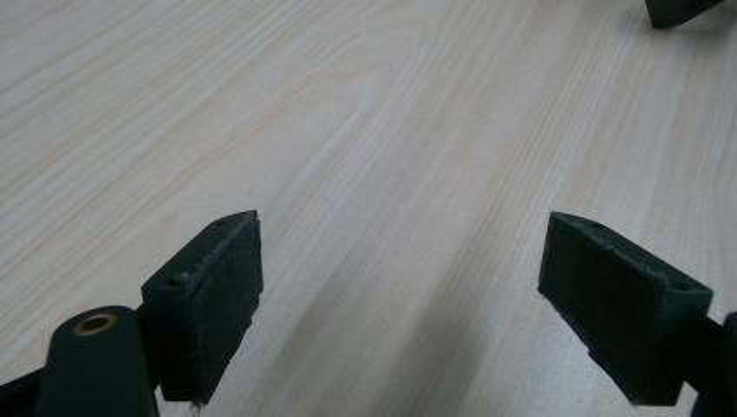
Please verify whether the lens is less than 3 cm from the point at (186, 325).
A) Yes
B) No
B)
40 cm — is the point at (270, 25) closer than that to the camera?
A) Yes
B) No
A)
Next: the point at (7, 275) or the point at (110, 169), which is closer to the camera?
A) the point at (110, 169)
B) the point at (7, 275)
B)
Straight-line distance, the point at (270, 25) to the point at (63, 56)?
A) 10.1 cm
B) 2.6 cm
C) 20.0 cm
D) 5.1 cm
A)
